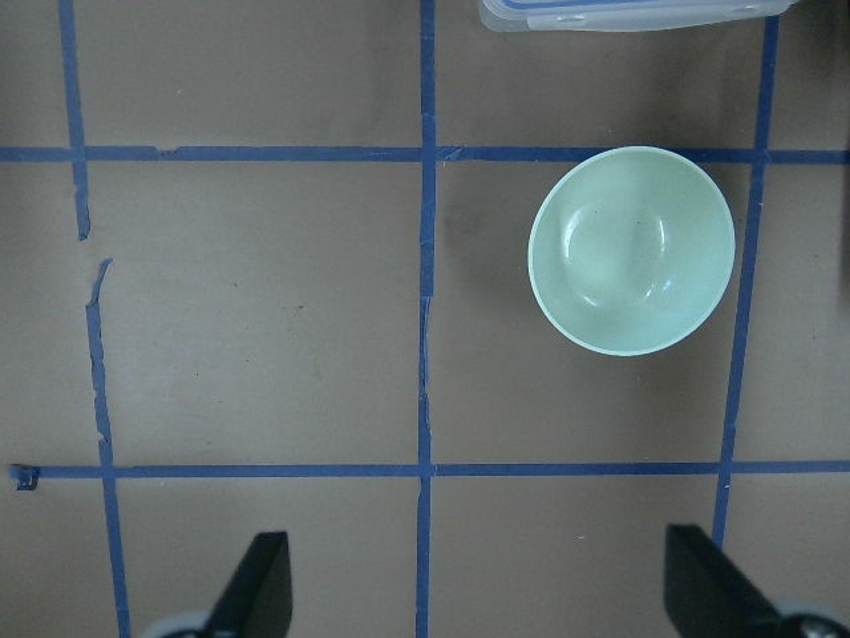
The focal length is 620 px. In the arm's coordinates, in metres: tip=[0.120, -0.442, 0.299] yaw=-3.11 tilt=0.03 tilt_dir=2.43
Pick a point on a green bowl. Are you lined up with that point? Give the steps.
Green bowl: pixel (632, 239)
Spot straight below the gripper: (435, 342)
Gap right in the image: about 0.145 m
Gap up in the image: about 0.072 m
Image right, in the arm's axes = (cos(yaw), sin(yaw)) = (cos(-3.11), sin(-3.11)) = (-1.000, -0.032)
Image up, in the arm's axes = (-sin(yaw), cos(yaw)) = (0.032, -1.000)
Move = gap right * image right + gap up * image up = 0.145 * (-1.000, -0.032) + 0.072 * (0.032, -1.000) = (-0.143, -0.077) m
Target = tip + move = (0.120, -0.442) + (-0.143, -0.077) = (-0.023, -0.519) m
Distance to move = sqrt((-0.143)^2 + (-0.077)^2) = 0.162 m
Lined up (within 0.02 m)? 0.162 >= 0.02, so no
